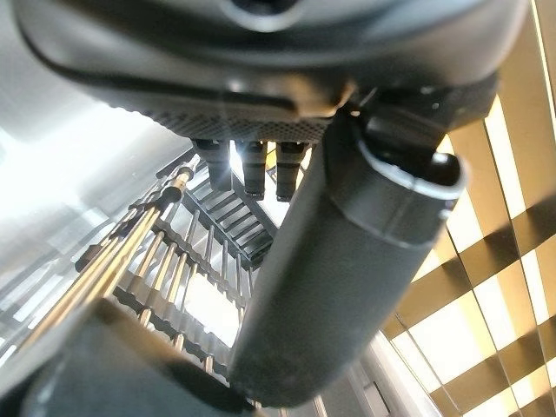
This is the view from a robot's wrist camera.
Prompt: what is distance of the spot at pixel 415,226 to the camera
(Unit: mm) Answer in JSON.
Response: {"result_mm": 53}

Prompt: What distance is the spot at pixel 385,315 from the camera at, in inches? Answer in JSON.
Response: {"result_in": 2.6}

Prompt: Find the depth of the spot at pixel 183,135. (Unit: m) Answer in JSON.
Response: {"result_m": 0.082}

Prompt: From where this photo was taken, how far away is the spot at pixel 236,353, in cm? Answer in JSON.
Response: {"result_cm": 8.3}

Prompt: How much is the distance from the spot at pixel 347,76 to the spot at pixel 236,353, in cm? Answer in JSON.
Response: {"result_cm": 8.2}

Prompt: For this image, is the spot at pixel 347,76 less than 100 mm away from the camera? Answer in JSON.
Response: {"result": true}

